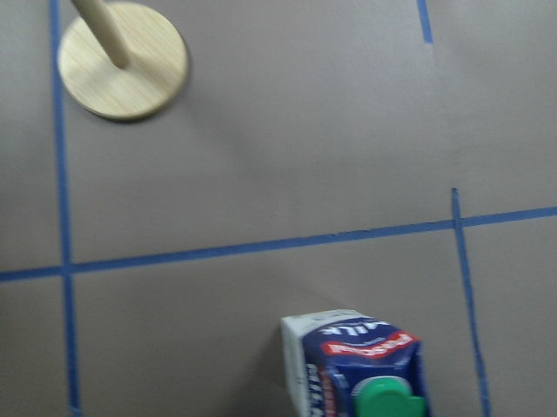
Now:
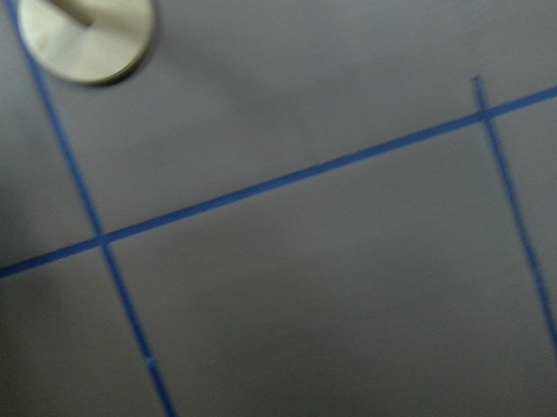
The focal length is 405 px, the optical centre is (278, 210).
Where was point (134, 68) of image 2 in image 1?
[153, 114]
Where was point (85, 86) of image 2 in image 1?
[101, 119]
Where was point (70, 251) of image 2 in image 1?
[34, 273]
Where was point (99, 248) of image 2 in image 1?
[62, 277]
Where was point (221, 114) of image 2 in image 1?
[223, 172]
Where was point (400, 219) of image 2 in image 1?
[370, 305]
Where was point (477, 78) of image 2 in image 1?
[455, 190]
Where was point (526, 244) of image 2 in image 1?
[481, 351]
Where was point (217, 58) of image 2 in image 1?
[230, 124]
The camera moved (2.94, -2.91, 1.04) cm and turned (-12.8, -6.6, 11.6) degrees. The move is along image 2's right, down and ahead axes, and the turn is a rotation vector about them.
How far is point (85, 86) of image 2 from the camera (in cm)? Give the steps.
Same point in image 1: (101, 119)
Lens distortion: small
Corrected for the turn = (101, 119) rotated by (12.8, 6.6, -11.6) degrees = (120, 60)
Disparity in x = 120 - 85 = 35 px
Pixels from centre = 120 - 278 = -158 px
Depth = (focal length * move right - pixels from centre * move ahead) / disparity = (405 * 2.94 - (-158) * 1.04) / 35 = (1190.7 - (-164.32)) / 35 = 1355.02 / 35 = 38.7 cm
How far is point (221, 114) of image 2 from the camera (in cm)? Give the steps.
Same point in image 1: (223, 172)
Lens distortion: small
Corrected for the turn = (223, 172) rotated by (12.8, 6.6, -11.6) degrees = (252, 86)
Disparity in x = 252 - 221 = 31 px
Pixels from centre = 252 - 278 = -26 px
Depth = (focal length * move right - pixels from centre * move ahead) / disparity = (405 * 2.94 - (-26) * 1.04) / 31 = (1190.7 - (-27.04)) / 31 = 1217.74 / 31 = 39.3 cm
